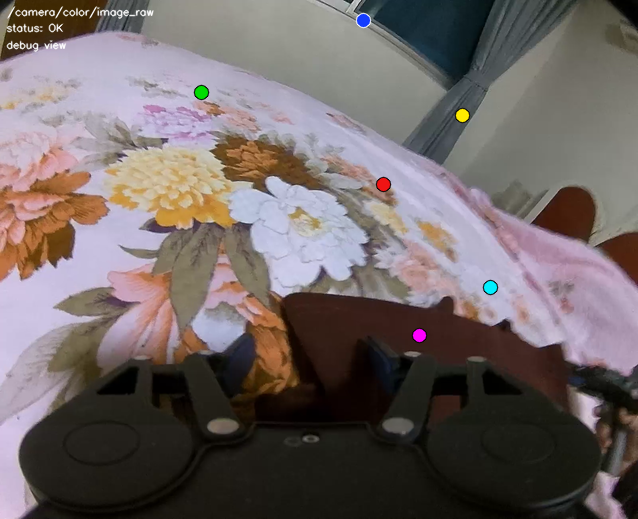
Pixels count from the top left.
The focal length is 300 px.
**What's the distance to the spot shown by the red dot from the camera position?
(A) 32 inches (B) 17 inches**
(B) 17 inches

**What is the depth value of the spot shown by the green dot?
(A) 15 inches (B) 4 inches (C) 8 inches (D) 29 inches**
(A) 15 inches

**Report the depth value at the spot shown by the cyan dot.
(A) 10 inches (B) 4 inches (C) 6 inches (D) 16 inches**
(D) 16 inches

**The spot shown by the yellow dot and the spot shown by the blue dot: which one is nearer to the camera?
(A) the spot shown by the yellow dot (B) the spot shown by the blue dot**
(B) the spot shown by the blue dot

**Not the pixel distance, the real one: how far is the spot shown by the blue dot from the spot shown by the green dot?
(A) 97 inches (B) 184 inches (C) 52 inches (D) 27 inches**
(C) 52 inches

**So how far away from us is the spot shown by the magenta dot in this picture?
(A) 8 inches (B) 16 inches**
(A) 8 inches

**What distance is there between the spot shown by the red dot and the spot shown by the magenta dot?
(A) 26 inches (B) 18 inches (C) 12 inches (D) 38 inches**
(C) 12 inches

